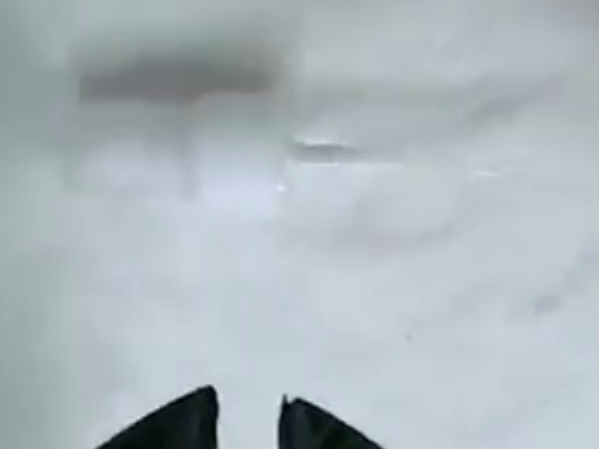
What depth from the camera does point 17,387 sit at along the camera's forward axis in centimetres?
20.6

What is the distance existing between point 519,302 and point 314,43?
0.070 m

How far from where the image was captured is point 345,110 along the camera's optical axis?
18.1 cm

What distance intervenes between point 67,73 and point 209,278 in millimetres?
50

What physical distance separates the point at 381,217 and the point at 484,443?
0.203 ft

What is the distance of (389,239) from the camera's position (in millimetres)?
191

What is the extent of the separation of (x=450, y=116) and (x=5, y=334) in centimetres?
10.7

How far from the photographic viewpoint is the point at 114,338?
0.201 m

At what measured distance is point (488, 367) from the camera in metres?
0.202

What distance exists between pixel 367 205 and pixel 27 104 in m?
0.070

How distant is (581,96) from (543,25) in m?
0.016

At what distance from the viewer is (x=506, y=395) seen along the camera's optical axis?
204 millimetres

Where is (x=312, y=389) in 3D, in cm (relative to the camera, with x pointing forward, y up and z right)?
(20.4, -3.7, 0.3)

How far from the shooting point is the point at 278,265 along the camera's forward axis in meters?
0.194

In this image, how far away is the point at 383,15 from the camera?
173 mm

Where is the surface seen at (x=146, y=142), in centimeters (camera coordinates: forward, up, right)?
(18.3, 1.6, -3.0)

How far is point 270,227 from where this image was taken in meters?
0.190

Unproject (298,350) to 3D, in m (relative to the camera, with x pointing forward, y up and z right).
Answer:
(0.201, -0.028, 0.000)
